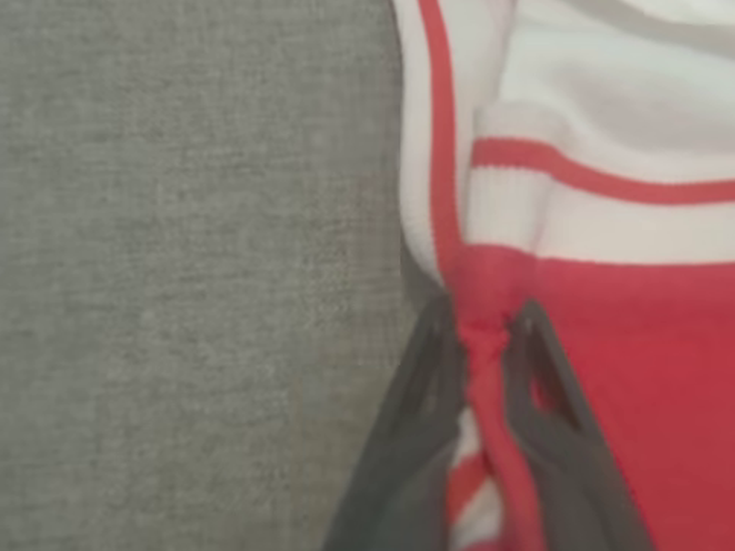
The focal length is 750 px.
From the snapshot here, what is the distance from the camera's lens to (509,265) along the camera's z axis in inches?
4.36

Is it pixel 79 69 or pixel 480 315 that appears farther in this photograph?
pixel 79 69

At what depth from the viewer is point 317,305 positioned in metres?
0.121

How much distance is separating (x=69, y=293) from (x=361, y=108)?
0.181 feet

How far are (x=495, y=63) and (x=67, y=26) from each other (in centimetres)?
7.6

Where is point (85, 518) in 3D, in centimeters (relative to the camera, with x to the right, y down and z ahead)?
(-3.9, 3.4, 11.2)

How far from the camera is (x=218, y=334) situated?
0.120 metres

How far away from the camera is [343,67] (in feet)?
0.444

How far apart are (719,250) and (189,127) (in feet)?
0.302

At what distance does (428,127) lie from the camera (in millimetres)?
126

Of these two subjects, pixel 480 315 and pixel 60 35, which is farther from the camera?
pixel 60 35

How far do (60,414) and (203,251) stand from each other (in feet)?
0.102

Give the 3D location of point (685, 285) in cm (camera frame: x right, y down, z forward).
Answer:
(5.2, 0.2, 11.6)

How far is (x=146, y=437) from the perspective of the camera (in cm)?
11.5

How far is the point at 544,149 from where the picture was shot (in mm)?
121

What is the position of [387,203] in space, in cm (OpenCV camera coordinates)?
(0.4, -1.2, 12.7)

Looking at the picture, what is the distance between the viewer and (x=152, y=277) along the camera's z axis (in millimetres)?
123

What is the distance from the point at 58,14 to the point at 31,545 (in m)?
0.089

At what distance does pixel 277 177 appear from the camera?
12.8 centimetres

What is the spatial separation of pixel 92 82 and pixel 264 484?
0.074 meters

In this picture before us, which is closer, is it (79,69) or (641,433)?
(641,433)
